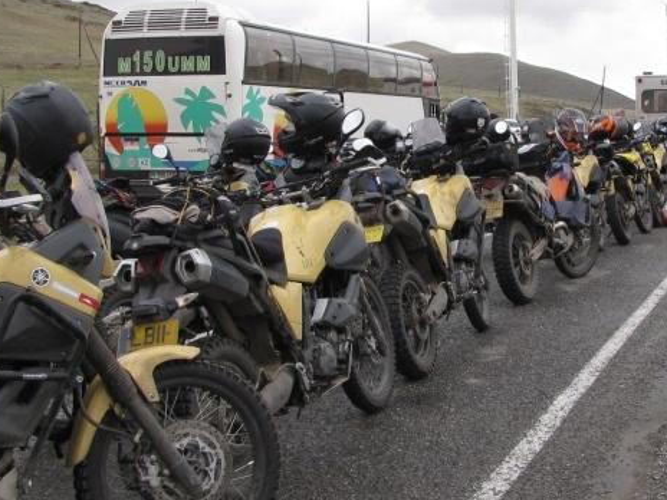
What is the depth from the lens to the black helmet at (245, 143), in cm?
516.8
